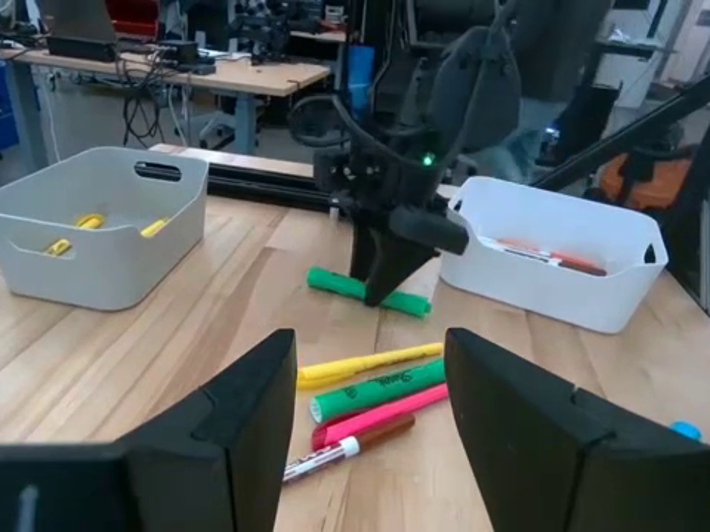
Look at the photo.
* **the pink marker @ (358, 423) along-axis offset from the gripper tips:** 6.5 inches
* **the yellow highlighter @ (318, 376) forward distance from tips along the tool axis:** 8.4 inches
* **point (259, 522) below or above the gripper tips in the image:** Below
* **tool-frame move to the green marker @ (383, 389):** Right: 1.0 inches; down: 5.4 inches; forward: 7.5 inches
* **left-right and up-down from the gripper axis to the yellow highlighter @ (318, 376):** Left: 0.8 inches; down: 5.6 inches
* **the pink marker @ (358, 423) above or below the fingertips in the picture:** Below
